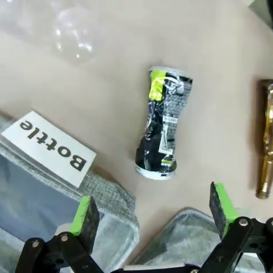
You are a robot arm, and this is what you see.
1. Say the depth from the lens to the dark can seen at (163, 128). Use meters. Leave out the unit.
0.238
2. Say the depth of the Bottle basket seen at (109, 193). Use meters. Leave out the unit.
0.250
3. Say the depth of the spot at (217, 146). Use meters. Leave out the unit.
0.299
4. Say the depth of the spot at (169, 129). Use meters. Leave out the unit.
0.240
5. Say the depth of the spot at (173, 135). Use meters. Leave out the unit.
0.245
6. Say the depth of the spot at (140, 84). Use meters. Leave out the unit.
0.270
